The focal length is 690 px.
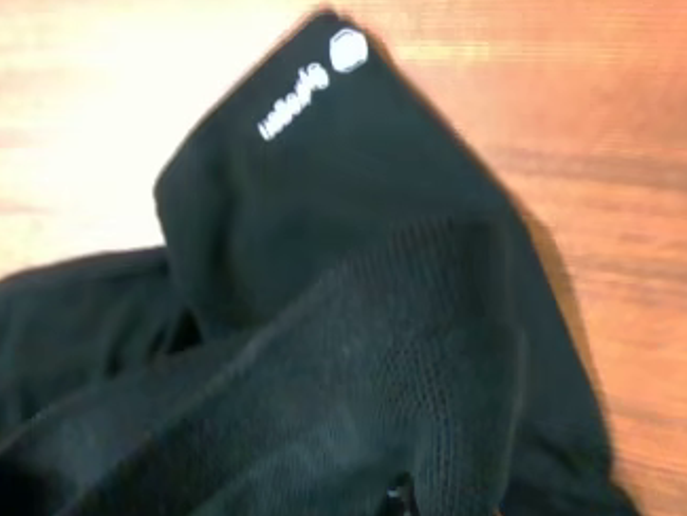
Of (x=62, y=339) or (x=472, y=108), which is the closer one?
(x=472, y=108)

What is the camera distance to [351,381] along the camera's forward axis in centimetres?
15.7

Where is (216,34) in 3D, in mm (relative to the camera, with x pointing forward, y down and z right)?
(409, -129, -71)

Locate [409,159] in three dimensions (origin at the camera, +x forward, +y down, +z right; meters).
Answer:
(0.338, -0.049, 0.033)

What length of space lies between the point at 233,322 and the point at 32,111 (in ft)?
0.706

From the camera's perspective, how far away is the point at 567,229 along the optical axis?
30.2 cm

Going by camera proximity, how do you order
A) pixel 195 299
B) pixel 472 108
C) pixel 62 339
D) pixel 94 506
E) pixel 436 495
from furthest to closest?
pixel 62 339, pixel 195 299, pixel 472 108, pixel 94 506, pixel 436 495

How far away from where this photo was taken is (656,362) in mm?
278

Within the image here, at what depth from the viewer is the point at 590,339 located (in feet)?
0.958

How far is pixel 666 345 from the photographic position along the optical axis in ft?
0.907

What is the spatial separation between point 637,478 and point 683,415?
3.4 centimetres

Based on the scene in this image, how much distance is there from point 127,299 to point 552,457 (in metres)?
0.252

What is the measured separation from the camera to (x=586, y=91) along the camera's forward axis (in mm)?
304

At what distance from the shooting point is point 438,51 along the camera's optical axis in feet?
1.121

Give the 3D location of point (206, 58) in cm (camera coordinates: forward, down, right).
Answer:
(41.1, -11.5, -7.7)

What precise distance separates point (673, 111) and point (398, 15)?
149mm

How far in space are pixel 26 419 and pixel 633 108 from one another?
380 millimetres

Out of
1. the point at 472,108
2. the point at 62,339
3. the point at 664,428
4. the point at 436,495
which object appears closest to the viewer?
the point at 436,495

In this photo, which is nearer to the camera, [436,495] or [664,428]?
[436,495]

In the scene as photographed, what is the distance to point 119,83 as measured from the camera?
1.445 ft

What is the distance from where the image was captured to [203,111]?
408mm

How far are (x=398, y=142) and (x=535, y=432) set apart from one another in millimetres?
154

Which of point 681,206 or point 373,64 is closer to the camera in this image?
point 681,206
